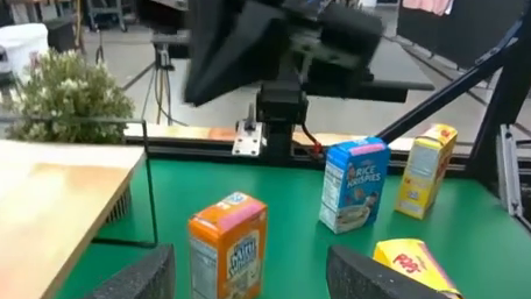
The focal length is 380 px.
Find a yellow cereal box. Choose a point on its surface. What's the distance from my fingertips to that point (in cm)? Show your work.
Where the fingertips would meet: at (252, 260), depth ≈ 11.0 cm
Yellow cereal box: at (432, 148), depth ≈ 50.6 cm
Ahead = object depth − fingertip depth = 50.6 − 11.0 = 39.6 cm
Right of the fingertips ≈ 28.0 cm
Down from the fingertips ≈ -8.1 cm
Straight-line distance = √(ahead² + right² + down²) = √(39.6² + 28.0² + (-8.1)²) = 49.2 cm
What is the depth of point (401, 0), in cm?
523.9
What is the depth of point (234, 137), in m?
0.804
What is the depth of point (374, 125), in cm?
300.9
